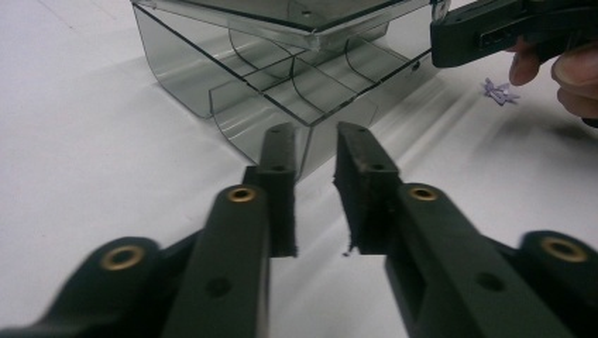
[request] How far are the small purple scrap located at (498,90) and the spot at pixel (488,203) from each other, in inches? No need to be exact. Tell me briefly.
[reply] Around 5 inches, point to point.
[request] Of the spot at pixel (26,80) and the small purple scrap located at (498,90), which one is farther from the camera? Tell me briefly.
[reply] My answer is the small purple scrap located at (498,90).
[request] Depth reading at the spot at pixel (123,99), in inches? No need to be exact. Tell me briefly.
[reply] Approximately 7 inches.
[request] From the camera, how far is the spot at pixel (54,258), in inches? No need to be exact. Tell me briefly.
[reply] It's 4 inches away.
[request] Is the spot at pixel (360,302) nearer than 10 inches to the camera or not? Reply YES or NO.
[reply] YES
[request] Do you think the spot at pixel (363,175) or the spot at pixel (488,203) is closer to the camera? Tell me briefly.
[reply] The spot at pixel (363,175).
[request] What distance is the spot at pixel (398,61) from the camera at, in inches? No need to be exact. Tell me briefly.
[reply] It's about 10 inches away.
